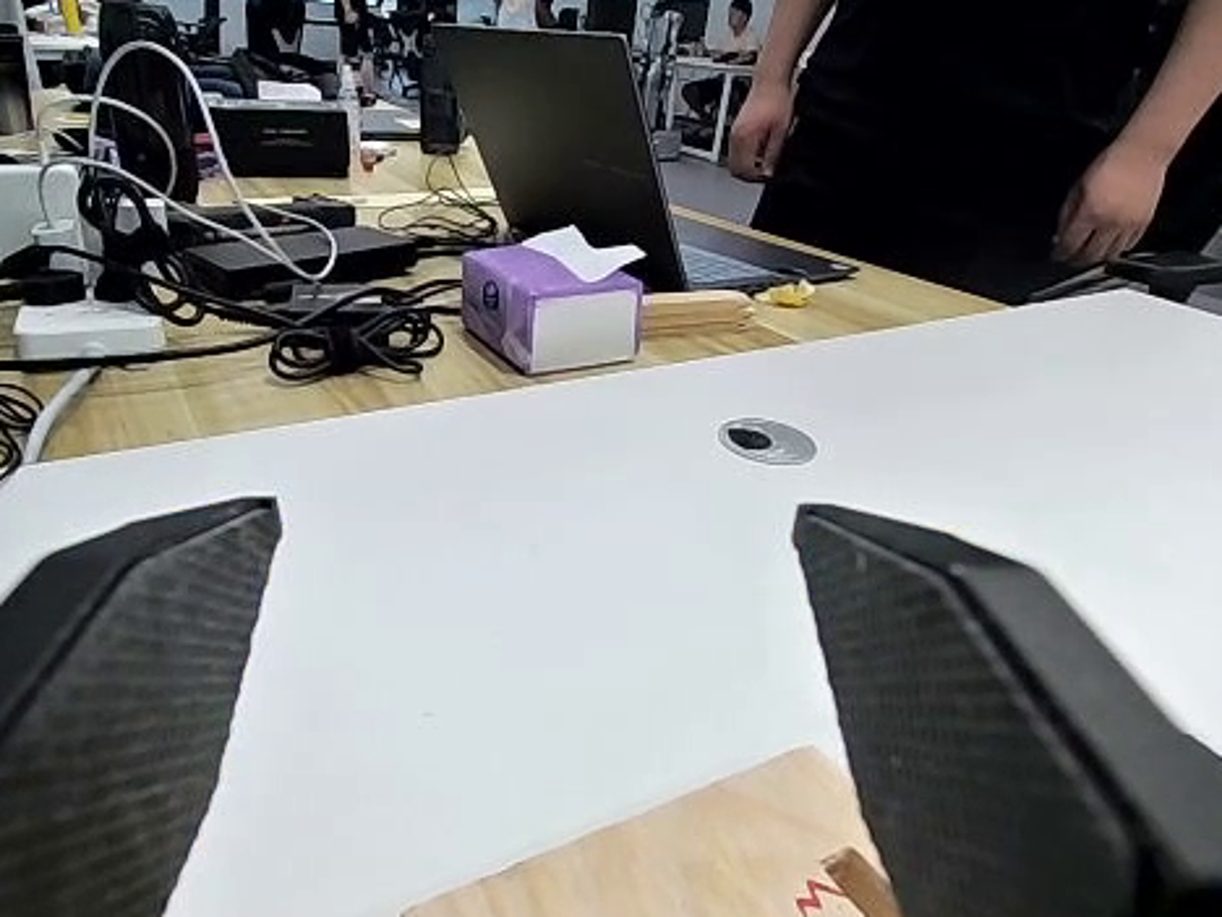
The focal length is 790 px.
How wide is the tissue box near (547, 317), so I know how far to open the claw, in inches? Don't use digits. Answer: four inches
